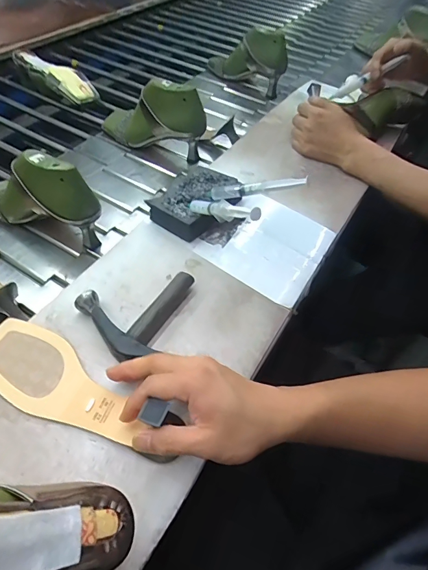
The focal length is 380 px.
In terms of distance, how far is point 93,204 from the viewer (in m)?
0.522

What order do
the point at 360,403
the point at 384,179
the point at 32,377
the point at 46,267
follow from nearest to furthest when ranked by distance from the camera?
the point at 360,403 → the point at 32,377 → the point at 46,267 → the point at 384,179

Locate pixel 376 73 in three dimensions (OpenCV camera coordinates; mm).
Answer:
(296, -386, 690)

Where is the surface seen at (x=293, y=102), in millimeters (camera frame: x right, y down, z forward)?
(171, -395, 818)

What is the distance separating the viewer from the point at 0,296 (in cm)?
46.3

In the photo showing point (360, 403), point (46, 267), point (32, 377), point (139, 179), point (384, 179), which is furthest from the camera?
point (139, 179)

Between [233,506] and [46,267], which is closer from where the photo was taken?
[233,506]

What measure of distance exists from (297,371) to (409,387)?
52.8 centimetres

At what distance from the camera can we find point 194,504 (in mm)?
469

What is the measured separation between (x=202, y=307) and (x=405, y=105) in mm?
585

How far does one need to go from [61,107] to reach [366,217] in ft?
2.375

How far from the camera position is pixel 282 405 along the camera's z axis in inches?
13.05

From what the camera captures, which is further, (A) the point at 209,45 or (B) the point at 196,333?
(A) the point at 209,45

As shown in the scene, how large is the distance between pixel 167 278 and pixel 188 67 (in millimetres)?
830

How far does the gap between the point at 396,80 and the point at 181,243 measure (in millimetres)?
583

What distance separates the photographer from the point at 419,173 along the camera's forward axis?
60.9cm

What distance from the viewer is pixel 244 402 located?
0.322 metres

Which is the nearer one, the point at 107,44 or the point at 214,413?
the point at 214,413

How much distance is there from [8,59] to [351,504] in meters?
1.224

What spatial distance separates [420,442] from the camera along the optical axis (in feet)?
1.187

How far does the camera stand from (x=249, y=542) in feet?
1.481

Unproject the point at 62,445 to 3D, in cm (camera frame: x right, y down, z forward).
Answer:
(-14.3, 15.2, 35.8)

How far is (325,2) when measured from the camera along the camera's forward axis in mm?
1749
